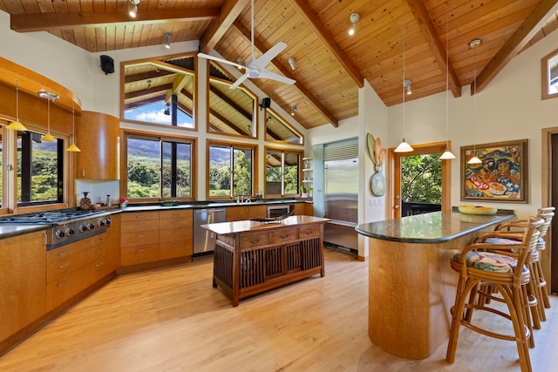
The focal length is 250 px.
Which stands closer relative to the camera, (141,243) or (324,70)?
(141,243)

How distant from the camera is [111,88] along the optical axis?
4102 millimetres

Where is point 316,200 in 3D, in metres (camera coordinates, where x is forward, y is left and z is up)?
(5.62, -0.83, -0.33)

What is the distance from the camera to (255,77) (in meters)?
2.85

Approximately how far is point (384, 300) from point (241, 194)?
4.03 m

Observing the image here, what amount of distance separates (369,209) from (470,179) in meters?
1.54

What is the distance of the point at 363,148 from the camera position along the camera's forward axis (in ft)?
14.1

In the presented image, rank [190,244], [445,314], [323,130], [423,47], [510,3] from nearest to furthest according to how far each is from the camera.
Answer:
1. [445,314]
2. [510,3]
3. [423,47]
4. [190,244]
5. [323,130]

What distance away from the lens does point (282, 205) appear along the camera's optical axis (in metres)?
5.50

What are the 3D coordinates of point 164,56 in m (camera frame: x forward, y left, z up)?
(4.62, 2.12, 2.40)

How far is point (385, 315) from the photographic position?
2033mm

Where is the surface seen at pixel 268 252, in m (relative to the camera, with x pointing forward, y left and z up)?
(3.07, 0.12, -0.82)

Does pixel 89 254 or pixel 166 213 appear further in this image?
pixel 166 213

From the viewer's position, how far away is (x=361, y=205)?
439cm

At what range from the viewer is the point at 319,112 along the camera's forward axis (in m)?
5.46

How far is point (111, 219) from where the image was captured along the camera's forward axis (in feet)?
11.2

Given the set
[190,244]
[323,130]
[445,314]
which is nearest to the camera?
[445,314]

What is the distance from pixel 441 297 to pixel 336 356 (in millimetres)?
1002

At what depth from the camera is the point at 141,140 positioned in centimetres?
452

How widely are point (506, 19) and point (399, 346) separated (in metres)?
3.70

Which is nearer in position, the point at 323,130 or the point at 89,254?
the point at 89,254

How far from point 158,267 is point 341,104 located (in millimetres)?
4499

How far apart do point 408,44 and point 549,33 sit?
1595mm
